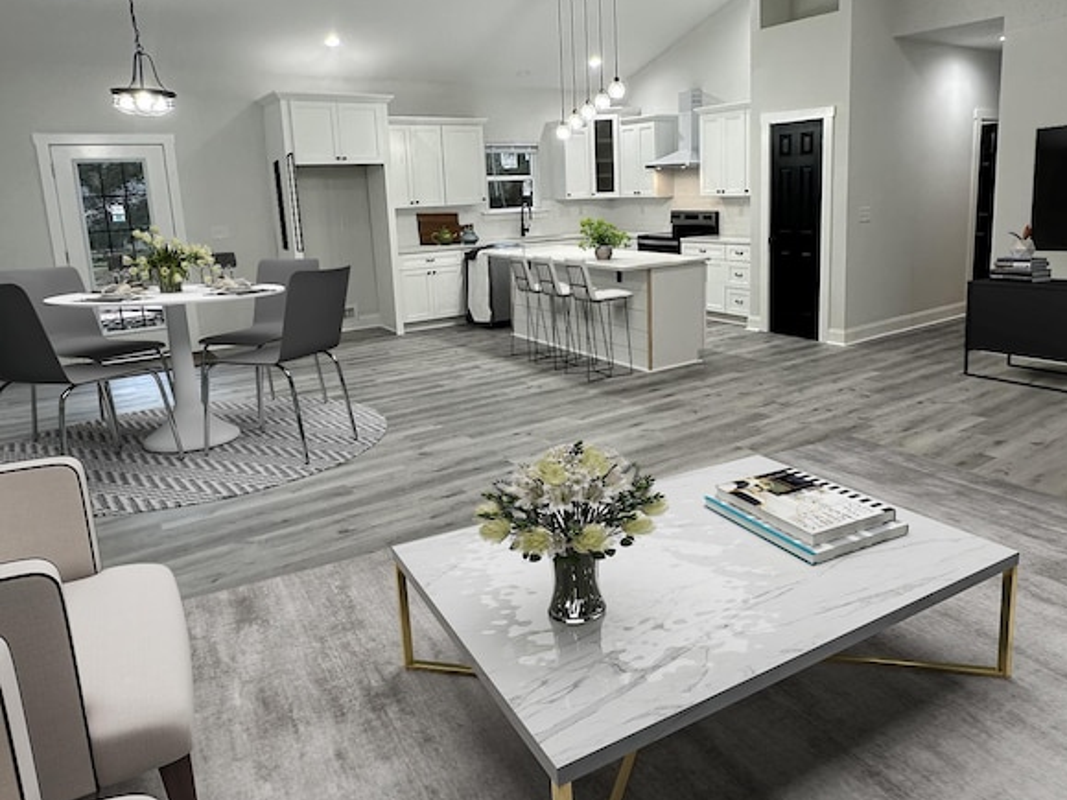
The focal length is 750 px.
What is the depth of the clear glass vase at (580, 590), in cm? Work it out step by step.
Endpoints: (576, 552), (576, 626)
Physical span ≈ 17.1 cm
Span in the image = 626 - 552 = 74 px
Distance from the camera = focal length · physical span / span in the image = 750 · 17.1 / 74 = 173.3 cm
